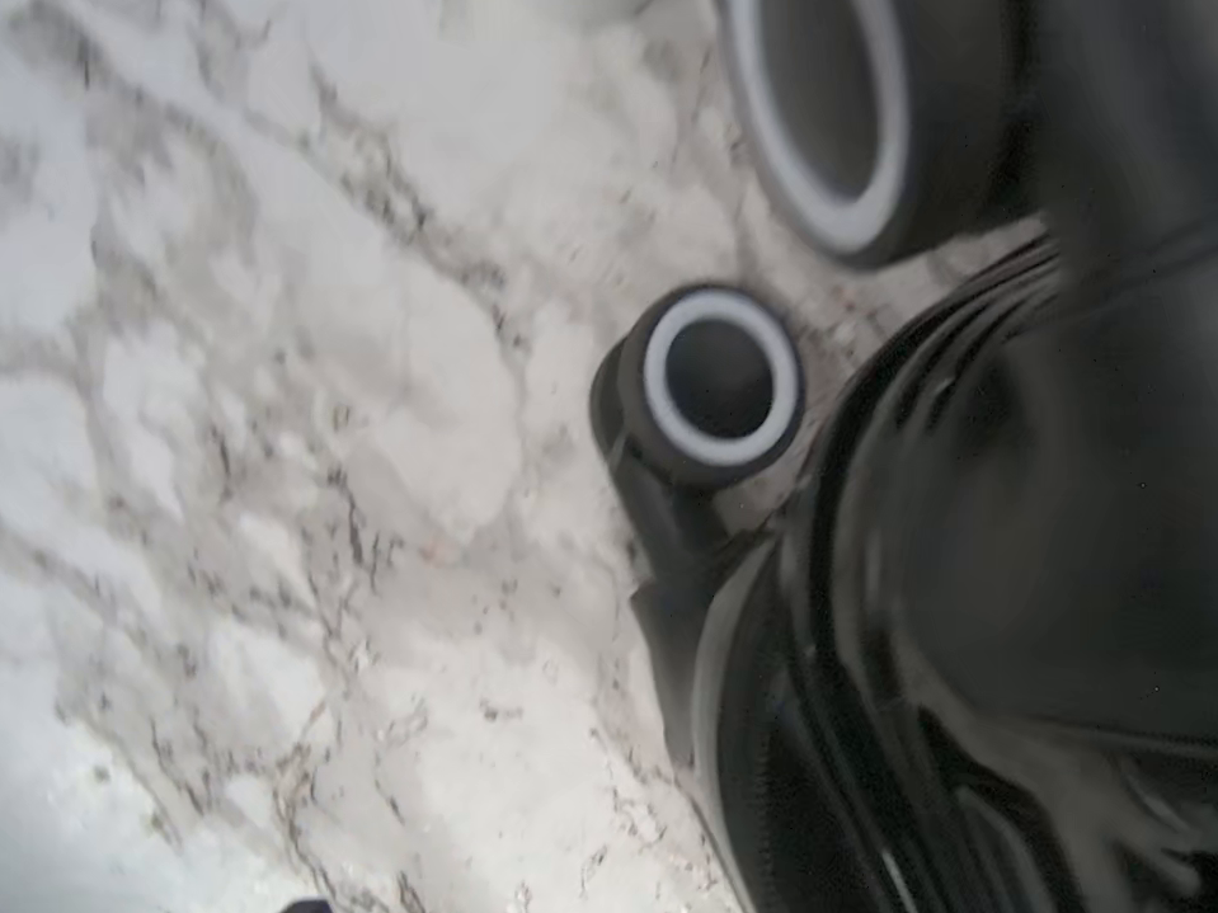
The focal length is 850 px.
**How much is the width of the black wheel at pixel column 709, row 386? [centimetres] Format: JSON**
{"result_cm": 5.0}

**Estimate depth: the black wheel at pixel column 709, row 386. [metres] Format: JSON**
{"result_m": 0.222}

